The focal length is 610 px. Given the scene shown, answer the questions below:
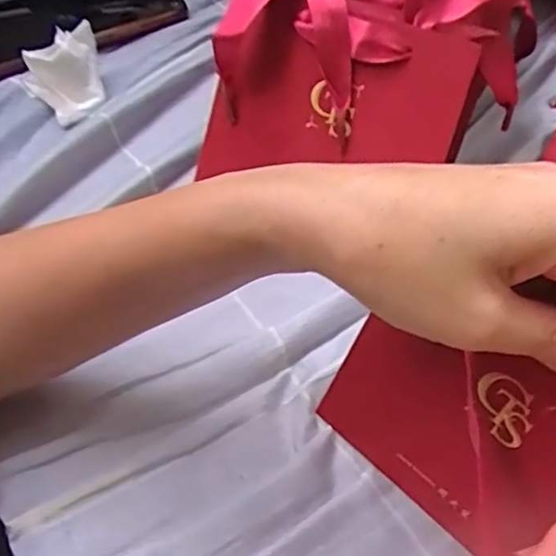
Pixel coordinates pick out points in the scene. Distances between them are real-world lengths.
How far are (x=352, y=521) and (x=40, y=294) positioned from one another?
0.176 metres

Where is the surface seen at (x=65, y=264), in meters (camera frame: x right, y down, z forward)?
(-0.079, -0.005, 0.232)

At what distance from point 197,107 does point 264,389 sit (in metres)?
0.228

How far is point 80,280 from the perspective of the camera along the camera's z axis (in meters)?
0.231

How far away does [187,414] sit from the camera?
31.8 cm

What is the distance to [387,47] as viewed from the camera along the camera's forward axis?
0.346 metres

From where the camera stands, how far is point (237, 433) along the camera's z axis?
12.19 inches

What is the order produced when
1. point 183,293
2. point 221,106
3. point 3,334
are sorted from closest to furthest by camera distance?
point 183,293
point 3,334
point 221,106

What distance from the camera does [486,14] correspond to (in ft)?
1.167

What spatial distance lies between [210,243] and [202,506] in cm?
15.3

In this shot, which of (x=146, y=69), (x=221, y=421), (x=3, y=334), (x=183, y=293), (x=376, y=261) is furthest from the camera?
(x=146, y=69)

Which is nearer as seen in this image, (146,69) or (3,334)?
(3,334)

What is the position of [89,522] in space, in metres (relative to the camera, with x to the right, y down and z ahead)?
(-0.090, 0.117, 0.290)

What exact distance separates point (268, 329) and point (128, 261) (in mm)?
132

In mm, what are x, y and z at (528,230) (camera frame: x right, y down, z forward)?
(69, -13, 167)

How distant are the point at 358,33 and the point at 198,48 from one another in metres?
0.168

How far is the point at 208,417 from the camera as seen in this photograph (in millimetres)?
316

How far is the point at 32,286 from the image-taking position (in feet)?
0.789

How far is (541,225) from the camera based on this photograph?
166mm

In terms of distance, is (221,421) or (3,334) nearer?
(3,334)

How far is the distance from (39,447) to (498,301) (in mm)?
235

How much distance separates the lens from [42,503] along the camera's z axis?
29.1 cm
